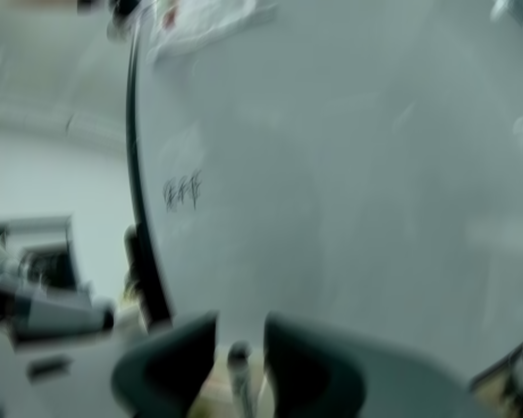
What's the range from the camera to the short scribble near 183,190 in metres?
0.17 m
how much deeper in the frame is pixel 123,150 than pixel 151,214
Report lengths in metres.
1.98 m
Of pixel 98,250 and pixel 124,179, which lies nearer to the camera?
pixel 98,250
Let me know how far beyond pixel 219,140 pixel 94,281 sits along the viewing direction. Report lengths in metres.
1.10 m
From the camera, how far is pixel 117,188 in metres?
1.95 m
